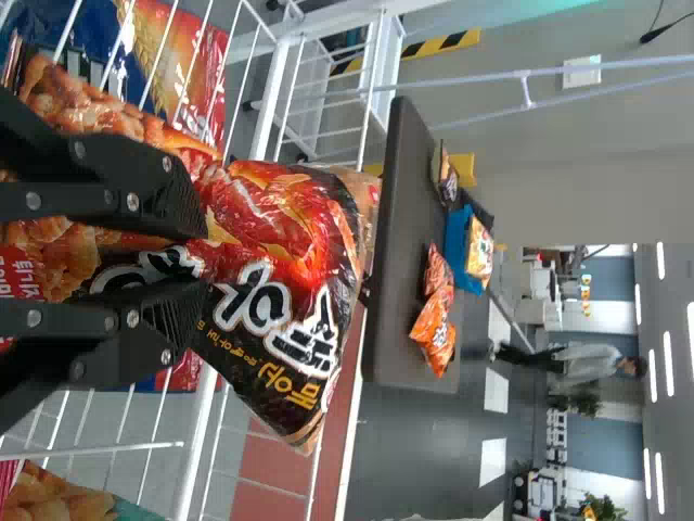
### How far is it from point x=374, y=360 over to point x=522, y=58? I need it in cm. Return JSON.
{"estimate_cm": 137.6}

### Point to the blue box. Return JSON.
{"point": [460, 248]}

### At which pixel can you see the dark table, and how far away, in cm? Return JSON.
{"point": [403, 250], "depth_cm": 111.7}

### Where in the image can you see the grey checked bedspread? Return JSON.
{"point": null}

